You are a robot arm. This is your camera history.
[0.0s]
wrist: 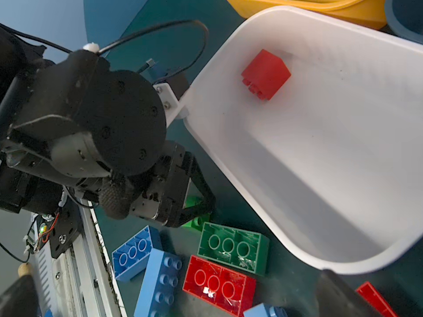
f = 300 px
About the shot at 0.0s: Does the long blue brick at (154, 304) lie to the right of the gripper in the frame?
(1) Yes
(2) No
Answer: (2) No
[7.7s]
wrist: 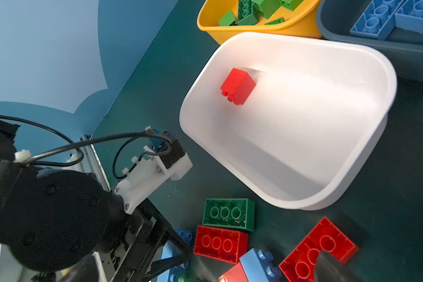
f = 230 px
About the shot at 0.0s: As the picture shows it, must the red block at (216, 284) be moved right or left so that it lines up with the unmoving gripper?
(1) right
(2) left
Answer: (2) left
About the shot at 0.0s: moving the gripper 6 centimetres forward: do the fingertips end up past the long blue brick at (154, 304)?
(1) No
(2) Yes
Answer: (1) No
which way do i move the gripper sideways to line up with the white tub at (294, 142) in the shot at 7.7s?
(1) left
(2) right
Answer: (2) right
